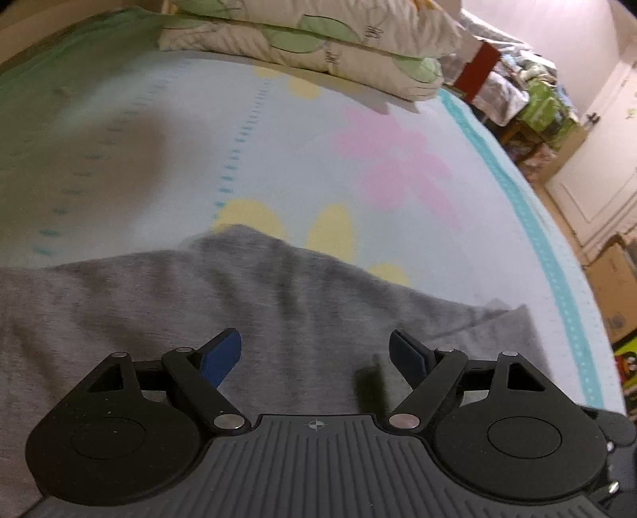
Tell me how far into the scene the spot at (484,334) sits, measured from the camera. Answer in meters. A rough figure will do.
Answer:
0.27
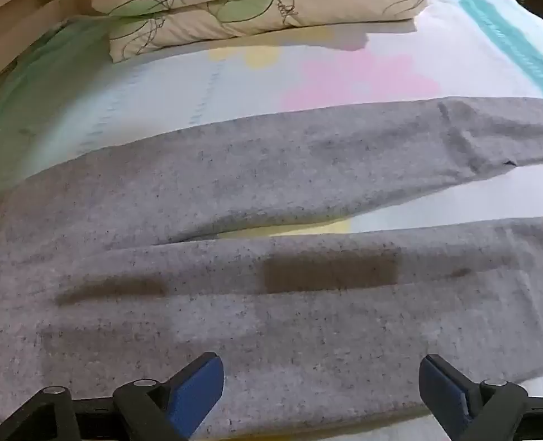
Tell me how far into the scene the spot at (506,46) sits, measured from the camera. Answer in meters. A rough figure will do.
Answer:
0.71
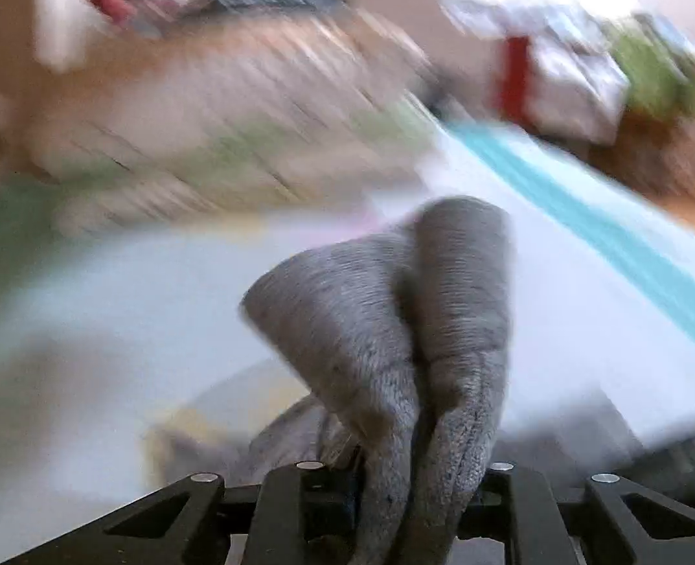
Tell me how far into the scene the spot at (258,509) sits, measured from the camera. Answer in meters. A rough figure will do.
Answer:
0.08
